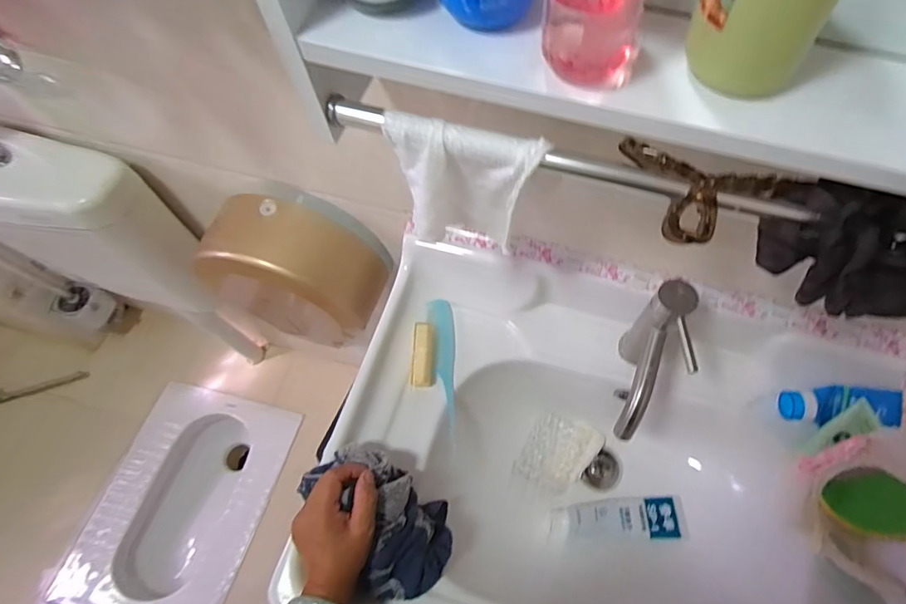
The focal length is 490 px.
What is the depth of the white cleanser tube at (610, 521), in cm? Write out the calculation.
Opposite edges: (550, 519), (684, 518)
Real size ~ 18.8 cm
Apparent size = sqrt((684 - 550)**2 + (519 - 518)**2) = 134 px
Distance = focal length * real size / apparent size = 490 * 18.8 / 134 = 68.7 cm
